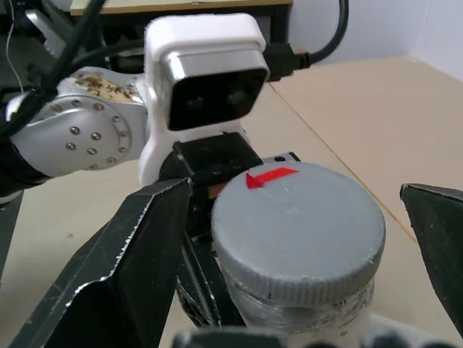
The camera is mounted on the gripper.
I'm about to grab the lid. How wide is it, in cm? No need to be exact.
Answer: About 5 centimetres, judging by the image.
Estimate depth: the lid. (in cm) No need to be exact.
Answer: About 9 centimetres from the camera.
